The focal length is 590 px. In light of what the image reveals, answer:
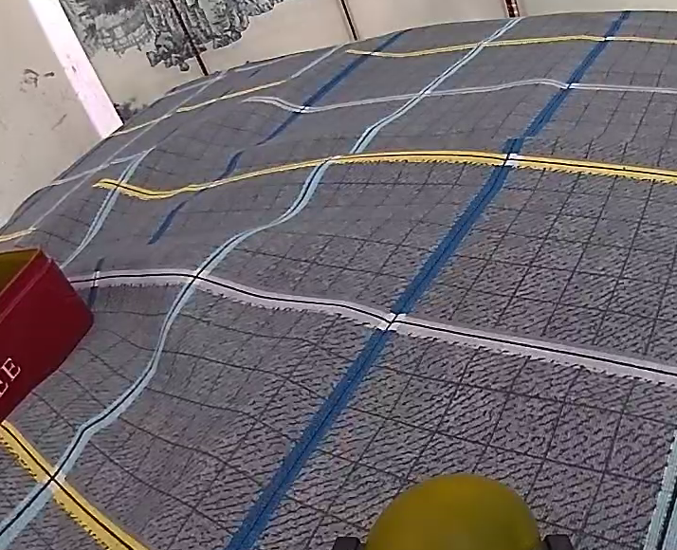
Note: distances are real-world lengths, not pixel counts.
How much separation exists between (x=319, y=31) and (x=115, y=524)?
1.25 metres

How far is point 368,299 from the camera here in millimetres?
215

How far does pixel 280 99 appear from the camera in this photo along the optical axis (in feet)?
1.52

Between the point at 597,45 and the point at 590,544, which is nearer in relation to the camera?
the point at 590,544

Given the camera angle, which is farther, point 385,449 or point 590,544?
point 385,449

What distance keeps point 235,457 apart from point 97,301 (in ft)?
0.59

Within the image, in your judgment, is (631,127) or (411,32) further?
(411,32)

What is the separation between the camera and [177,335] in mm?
244

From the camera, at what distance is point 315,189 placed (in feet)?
1.02

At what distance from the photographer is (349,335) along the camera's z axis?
20.2 centimetres

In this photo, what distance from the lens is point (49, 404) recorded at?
0.23m

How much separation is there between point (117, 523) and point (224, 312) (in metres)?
0.10

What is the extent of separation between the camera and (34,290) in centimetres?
27.3

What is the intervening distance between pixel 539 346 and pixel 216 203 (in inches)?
9.40

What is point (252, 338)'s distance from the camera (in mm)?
223

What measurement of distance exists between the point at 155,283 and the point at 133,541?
14.2cm

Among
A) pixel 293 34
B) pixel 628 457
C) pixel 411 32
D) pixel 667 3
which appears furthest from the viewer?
pixel 293 34

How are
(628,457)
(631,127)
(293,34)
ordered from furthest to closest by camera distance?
(293,34)
(631,127)
(628,457)

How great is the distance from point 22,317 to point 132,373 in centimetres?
8.0

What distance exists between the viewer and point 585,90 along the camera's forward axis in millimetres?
309

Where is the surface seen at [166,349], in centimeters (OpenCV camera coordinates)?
(-7.4, 2.9, 24.1)

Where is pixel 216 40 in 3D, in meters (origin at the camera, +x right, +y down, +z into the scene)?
(-0.333, -0.619, 1.425)

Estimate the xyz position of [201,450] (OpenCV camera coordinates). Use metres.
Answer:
(-0.047, 0.056, 0.185)
